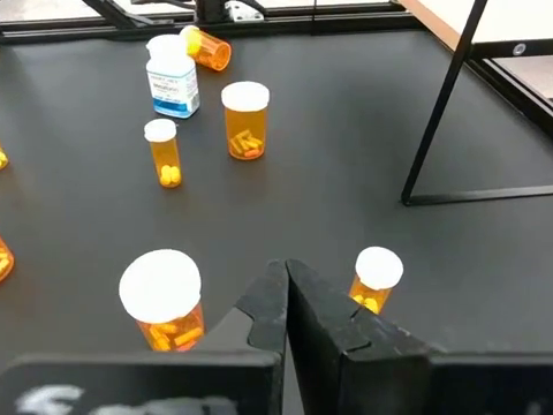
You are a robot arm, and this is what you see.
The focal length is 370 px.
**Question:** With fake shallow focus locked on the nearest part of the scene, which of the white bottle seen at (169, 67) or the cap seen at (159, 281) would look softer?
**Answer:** The white bottle

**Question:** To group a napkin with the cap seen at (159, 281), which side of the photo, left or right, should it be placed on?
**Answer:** Left

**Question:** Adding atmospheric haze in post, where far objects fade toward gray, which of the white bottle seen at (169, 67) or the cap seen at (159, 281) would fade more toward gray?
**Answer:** The white bottle

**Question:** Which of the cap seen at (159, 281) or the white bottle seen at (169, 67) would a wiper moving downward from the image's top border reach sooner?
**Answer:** The white bottle

